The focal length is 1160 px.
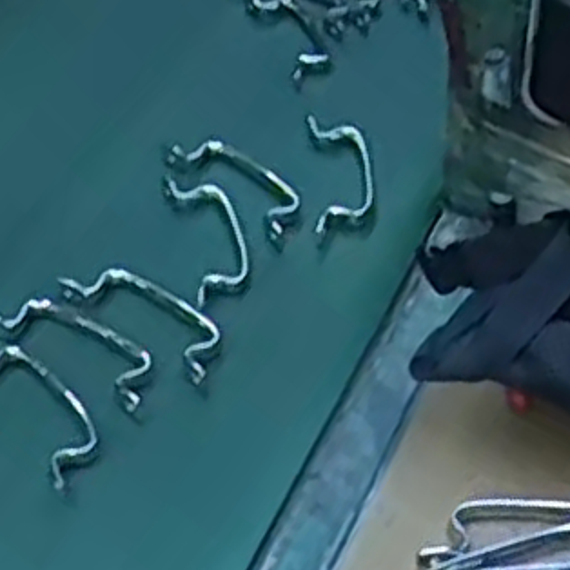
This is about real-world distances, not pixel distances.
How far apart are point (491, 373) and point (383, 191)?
0.225m

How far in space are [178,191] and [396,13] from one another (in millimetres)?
279

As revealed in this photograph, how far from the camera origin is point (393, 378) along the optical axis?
0.679 m

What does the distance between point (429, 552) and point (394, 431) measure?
84 millimetres

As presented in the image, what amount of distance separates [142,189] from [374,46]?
0.785 ft

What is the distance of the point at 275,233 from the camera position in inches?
30.24

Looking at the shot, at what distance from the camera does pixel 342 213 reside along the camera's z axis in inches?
30.31

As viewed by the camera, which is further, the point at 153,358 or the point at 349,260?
the point at 349,260

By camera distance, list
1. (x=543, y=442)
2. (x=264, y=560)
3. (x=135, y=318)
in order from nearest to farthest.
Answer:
(x=264, y=560) < (x=543, y=442) < (x=135, y=318)

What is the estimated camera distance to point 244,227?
0.769 meters

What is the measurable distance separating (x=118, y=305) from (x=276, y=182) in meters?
0.148

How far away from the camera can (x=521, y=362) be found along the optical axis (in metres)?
0.597

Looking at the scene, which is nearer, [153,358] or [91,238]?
[153,358]

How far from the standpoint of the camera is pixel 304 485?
2.038 feet

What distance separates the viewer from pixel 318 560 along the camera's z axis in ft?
1.952

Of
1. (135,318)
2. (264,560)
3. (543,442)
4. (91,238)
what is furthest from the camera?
(91,238)

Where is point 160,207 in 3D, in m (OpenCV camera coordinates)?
(-0.086, -0.053, 0.802)

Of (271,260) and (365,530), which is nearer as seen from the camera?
(365,530)

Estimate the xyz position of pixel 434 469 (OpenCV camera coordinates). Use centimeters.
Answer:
(8.2, 10.2, 64.1)

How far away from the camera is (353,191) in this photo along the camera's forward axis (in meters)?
0.787

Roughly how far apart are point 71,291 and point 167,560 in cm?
19.6

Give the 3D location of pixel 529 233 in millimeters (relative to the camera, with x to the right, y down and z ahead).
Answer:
(129, -27, 620)

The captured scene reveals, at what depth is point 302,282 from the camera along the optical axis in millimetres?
761
